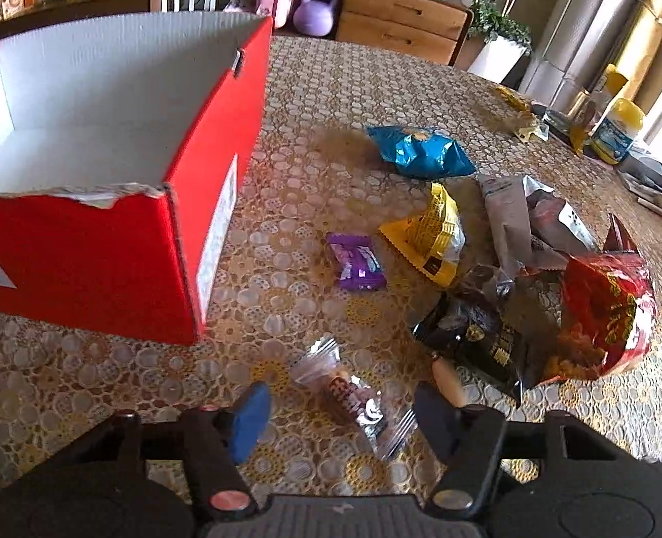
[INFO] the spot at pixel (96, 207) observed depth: 9.9 cm.
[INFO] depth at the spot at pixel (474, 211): 29.9 cm.
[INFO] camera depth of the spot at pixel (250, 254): 22.9 cm.
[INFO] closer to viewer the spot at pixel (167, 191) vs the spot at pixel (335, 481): The spot at pixel (167, 191).
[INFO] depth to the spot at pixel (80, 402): 15.2 cm.
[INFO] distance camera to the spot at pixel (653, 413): 20.7 cm.
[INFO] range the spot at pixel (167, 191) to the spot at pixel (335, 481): 14.0 cm.
